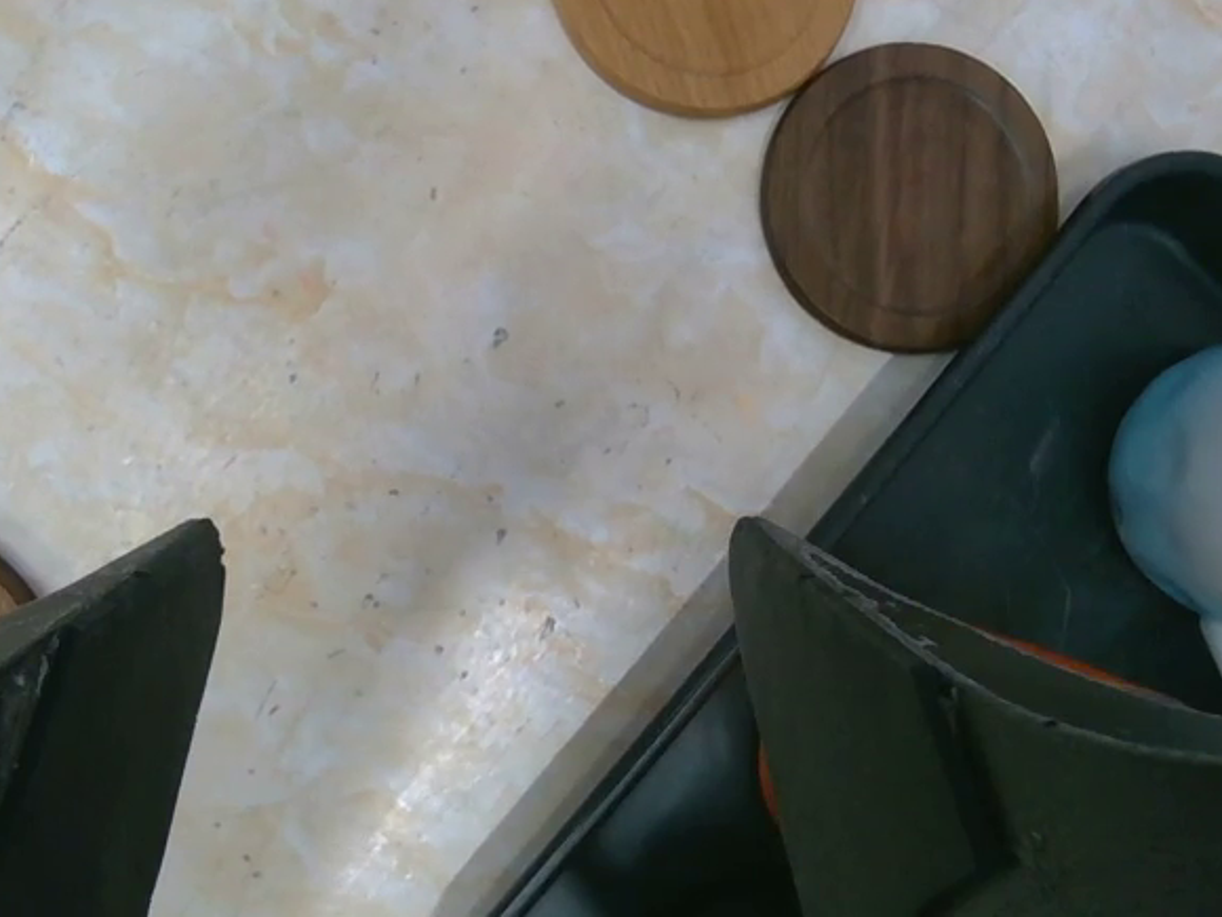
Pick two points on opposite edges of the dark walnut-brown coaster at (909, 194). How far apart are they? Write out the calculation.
Actual span ≈ 9.2 cm
Opposite edges: (805, 309), (1002, 78)
Apparent span = √((1002 − 805)² + (309 − 78)²) = 304 px
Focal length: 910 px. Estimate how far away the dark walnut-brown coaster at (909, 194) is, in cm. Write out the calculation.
Depth = focal length × actual span / apparent span = 910 × 9.2 / 304 = 27.5 cm
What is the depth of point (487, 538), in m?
0.261
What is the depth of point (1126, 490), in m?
0.263
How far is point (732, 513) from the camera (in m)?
0.267
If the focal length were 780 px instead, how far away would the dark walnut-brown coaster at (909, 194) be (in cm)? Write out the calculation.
Depth = focal length × actual span / apparent span = 780 × 9.2 / 304 = 23.6 cm
